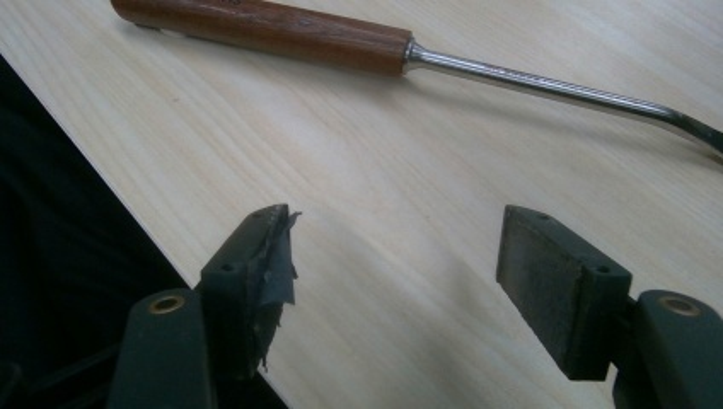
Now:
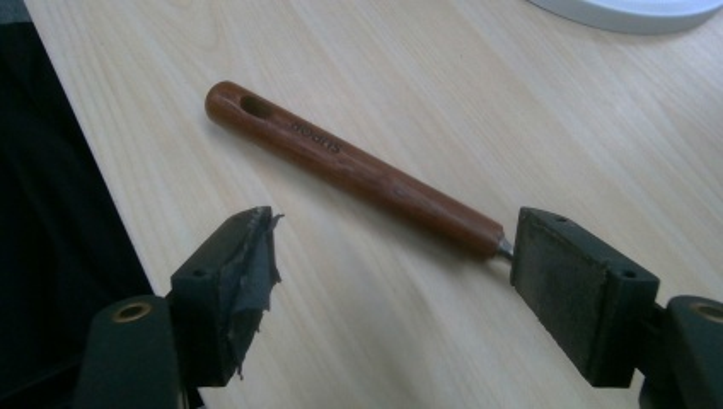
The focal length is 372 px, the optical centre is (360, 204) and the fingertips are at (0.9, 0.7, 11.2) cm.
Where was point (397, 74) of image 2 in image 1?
out of view
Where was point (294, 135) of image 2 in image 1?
[195, 1]
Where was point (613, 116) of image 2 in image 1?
out of view
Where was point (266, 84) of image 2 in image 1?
out of view
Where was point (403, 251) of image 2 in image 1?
[334, 95]
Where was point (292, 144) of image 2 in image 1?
[194, 8]
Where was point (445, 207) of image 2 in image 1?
[348, 24]
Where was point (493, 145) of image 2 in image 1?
out of view
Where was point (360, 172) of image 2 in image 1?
[264, 15]
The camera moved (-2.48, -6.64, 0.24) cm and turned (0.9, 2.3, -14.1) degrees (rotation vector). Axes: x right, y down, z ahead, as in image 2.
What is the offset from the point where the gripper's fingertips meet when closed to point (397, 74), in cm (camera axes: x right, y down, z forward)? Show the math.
Same point in image 1: out of view, so can't triangulate
Depth by eye ≈ 18.2 cm
Right of the camera = (x - centre x) * depth / focal length = (397 - 360) * 18.2 / 372 = 1.8 cm
Down from the camera = (y - centre y) * depth / focal length = (74 - 204) * 18.2 / 372 = -6.4 cm
From the fingertips = (right, down, depth) - fingertips = (1.8, -6.4, 18.2) - (0.9, 0.7, 11.2) = (0.9, -7.1, 7.0) cm
If I closed now, would that point be between the fingertips? no
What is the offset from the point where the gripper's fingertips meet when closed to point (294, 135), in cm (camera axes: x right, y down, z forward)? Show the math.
Same point in image 1: (195, 1)
Lens distortion: small
Without the rotation = (195, 1) rotated by (-0.9, -2.3, 14.1) degrees = (233, -31)
Parallax in y = -31 - 135 = -166 px
Pixels from centre = -31 - 204 = -235 px
Depth = (focal length * move down - pixels from centre * move ahead) / parallax = (372 * (-6.64) - (-235) * 0.24) / (-166) = (-2470.08 - (-56.4)) / (-166) = -2413.68 / (-166) = 14.5 cm
Right of the camera = (x - centre x) * depth / focal length = (294 - 360) * 14.5 / 372 = -2.6 cm
Down from the camera = (y - centre y) * depth / focal length = (135 - 204) * 14.5 / 372 = -2.7 cm
From the fingertips = (right, down, depth) - fingertips = (-2.6, -2.7, 14.5) - (0.9, 0.7, 11.2) = (-3.5, -3.4, 3.3) cm
If I closed now, would that point be between the fingertips? no
